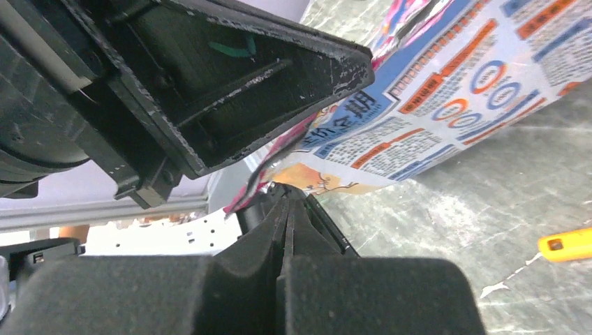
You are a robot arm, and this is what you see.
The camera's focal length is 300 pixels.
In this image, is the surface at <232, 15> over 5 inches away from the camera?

no

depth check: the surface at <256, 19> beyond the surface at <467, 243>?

no

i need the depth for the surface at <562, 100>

11.9 inches

